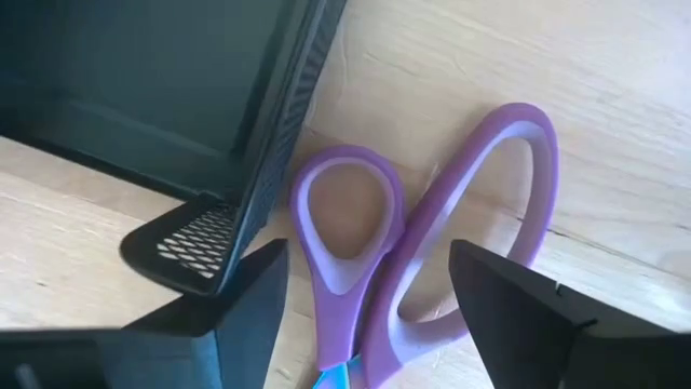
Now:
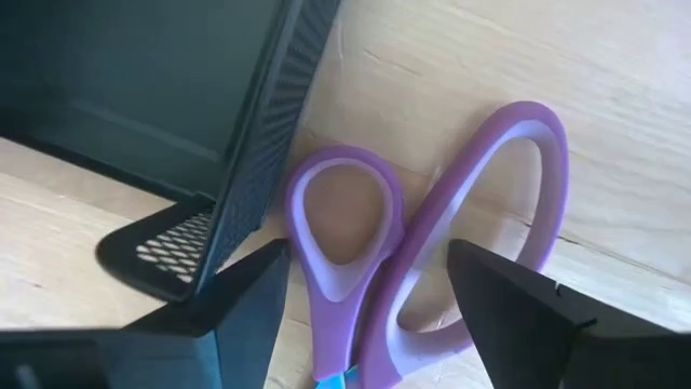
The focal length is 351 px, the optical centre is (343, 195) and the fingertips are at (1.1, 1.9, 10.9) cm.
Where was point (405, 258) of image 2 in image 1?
[405, 252]
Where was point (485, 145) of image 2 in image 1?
[480, 144]
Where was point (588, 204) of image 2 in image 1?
[576, 200]
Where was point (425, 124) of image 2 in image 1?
[424, 124]
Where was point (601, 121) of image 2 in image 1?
[588, 121]
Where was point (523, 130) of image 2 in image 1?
[516, 130]
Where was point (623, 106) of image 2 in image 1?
[608, 107]
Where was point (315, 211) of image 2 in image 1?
[319, 208]
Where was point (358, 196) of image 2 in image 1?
[360, 193]
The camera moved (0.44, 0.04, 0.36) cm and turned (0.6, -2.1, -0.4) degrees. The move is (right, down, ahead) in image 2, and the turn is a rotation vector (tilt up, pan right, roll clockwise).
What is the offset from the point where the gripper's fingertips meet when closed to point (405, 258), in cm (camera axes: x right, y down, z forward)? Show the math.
In image 1: (405, 252)
Lens distortion: small
With the camera's turn undone = (405, 252) rotated by (-0.6, 2.1, 0.4) degrees = (418, 257)
Disparity in x = 418 - 405 = 13 px
Pixels from centre = 418 - 343 = 75 px
Depth = (focal length * move right - pixels from centre * move ahead) / disparity = (351 * 0.44 - 75 * 0.36) / 13 = (154.44 - 27) / 13 = 127.44 / 13 = 9.8 cm
Right of the camera = (x - centre x) * depth / focal length = (405 - 343) * 9.8 / 351 = 1.7 cm
Down from the camera = (y - centre y) * depth / focal length = (258 - 195) * 9.8 / 351 = 1.8 cm
Offset = (right, down, depth) - fingertips = (1.7, 1.8, 9.8) - (1.1, 1.9, 10.9) = (0.6, -0.1, -1.1) cm
Between the fingers? yes
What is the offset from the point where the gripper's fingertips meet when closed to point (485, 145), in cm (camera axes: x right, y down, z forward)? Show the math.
In image 1: (480, 144)
Lens distortion: small
With the camera's turn undone = (480, 144) rotated by (-0.6, 2.1, 0.4) degrees = (495, 148)
Disparity in x = 495 - 485 = 10 px
Pixels from centre = 495 - 343 = 152 px
Depth = (focal length * move right - pixels from centre * move ahead) / disparity = (351 * 0.44 - 152 * 0.36) / 10 = (154.44 - 54.72) / 10 = 99.72 / 10 = 10.0 cm
Right of the camera = (x - centre x) * depth / focal length = (485 - 343) * 10.0 / 351 = 4.0 cm
Down from the camera = (y - centre y) * depth / focal length = (145 - 195) * 10.0 / 351 = -1.4 cm
Offset = (right, down, depth) - fingertips = (4.0, -1.4, 10.0) - (1.1, 1.9, 10.9) = (2.9, -3.3, -0.9) cm
Between the fingers? no
